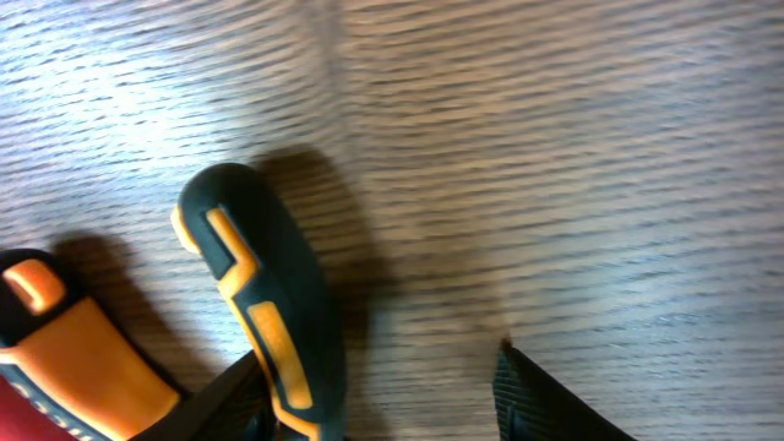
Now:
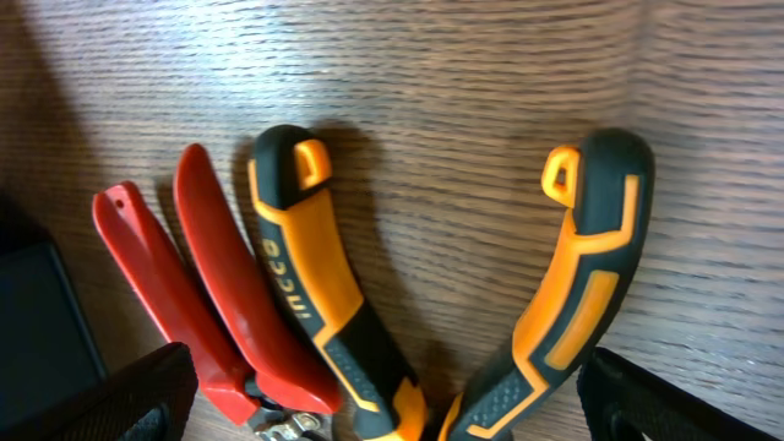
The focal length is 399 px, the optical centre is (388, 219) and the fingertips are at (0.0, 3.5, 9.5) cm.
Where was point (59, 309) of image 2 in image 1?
out of view
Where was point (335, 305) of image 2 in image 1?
[130, 422]
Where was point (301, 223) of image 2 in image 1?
[51, 349]
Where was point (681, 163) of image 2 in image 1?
[416, 183]
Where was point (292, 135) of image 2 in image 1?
[4, 262]
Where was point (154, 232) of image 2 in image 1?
out of view
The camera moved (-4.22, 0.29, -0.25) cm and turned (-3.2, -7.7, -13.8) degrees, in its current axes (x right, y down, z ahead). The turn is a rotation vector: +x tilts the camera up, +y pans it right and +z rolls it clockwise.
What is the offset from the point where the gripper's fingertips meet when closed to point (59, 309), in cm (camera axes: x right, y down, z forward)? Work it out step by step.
Match in image 1: out of view, so can't triangulate
Depth by eye: about 17.1 cm
Right of the camera: about -14.3 cm
Down from the camera: about 3.9 cm
From the fingertips = (right, down, depth) - fingertips = (-14.3, 3.9, 17.1) - (0.0, 3.5, 9.5) = (-14.3, 0.4, 7.6) cm
Would closing now pinch that exact spot? no
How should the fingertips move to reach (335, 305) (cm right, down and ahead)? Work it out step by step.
Match in image 1: (130, 422)
Lens distortion: small
Without the rotation = (130, 422) rotated by (3.2, 7.7, 13.8) degrees = (171, 326)
Shift in x = 171 - 335 = -164 px
Pixels from centre = 171 - 388 = -217 px
Depth = (focal length * move right - pixels from centre * move ahead) / shift = (399 * (-4.22) - (-217) * (-0.25)) / (-164) = (-1683.78 - 54.25) / (-164) = -1738.03 / (-164) = 10.6 cm
Right of the camera = (x - centre x) * depth / focal length = (335 - 388) * 10.6 / 399 = -1.4 cm
Down from the camera = (y - centre y) * depth / focal length = (305 - 219) * 10.6 / 399 = 2.3 cm
From the fingertips = (right, down, depth) - fingertips = (-1.4, 2.3, 10.6) - (0.0, 3.5, 9.5) = (-1.4, -1.2, 1.1) cm
Would closing now pinch that exact spot? maybe
